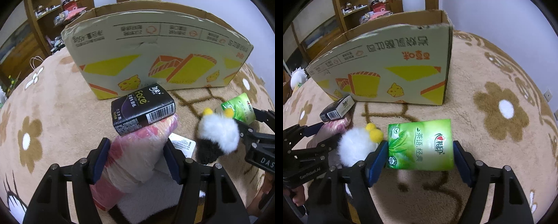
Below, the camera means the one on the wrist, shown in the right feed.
From the viewpoint of this shot, is the green tissue pack at pixel column 420, row 145 under 23cm away? yes
Say the depth of the spot at column 376, row 131. 11.2cm
At what distance from the camera does the spot at column 415, row 171 appear? 11.7cm
farther from camera: the spot at column 361, row 107 or the spot at column 445, row 32? the spot at column 361, row 107
